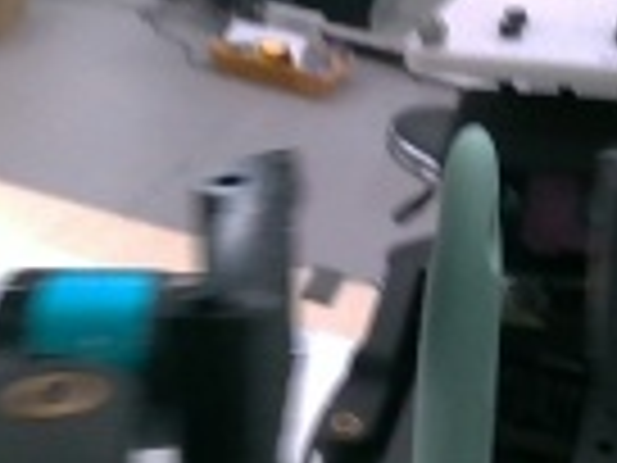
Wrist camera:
Relative to the camera, pixel (210,356) sits at a depth of 0.082 metres.
Relative to the camera, pixel (256,388) sits at a depth of 0.083 metres.
Relative to the camera, pixel (102,170) sits at a depth of 2.221 metres.
Relative to the camera, pixel (247,288) sits at a depth of 0.085 metres.
Relative to the camera, pixel (20,15) sits at a depth of 3.018 metres.
